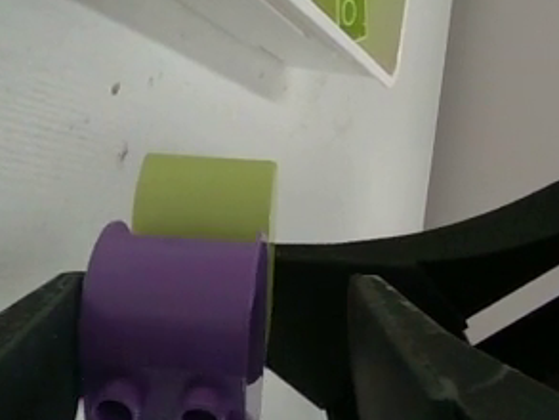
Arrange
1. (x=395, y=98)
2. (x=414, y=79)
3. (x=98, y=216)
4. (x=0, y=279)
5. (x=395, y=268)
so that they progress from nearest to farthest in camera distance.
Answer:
1. (x=395, y=268)
2. (x=0, y=279)
3. (x=98, y=216)
4. (x=395, y=98)
5. (x=414, y=79)

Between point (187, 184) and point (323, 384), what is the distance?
3.52 inches

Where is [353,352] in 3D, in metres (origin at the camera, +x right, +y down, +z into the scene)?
(0.015, 0.029, 0.151)

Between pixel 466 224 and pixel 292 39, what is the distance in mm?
158

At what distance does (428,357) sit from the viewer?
10.0 cm

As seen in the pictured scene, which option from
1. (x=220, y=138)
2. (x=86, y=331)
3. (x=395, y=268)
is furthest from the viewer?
(x=220, y=138)

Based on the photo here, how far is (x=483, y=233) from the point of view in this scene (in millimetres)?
214

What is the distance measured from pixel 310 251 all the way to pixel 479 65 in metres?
0.682

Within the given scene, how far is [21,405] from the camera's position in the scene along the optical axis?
105mm

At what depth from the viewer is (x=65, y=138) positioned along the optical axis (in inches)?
10.37

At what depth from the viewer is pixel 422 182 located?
0.769 m

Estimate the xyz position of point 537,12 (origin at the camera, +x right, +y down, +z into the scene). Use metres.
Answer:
(0.277, -0.212, 0.806)

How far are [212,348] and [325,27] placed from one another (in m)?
0.202

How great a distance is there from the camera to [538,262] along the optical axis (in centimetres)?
21.1

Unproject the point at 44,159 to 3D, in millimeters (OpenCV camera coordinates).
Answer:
(-81, -17, 255)

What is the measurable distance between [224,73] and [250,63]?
2.9cm

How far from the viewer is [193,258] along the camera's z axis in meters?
0.141

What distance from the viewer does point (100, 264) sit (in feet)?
0.457

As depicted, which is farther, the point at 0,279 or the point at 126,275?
the point at 0,279

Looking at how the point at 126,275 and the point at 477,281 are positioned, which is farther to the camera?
the point at 477,281

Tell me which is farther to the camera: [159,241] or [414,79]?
[414,79]

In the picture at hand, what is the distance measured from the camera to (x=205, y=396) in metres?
0.137

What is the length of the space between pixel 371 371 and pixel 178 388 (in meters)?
0.036
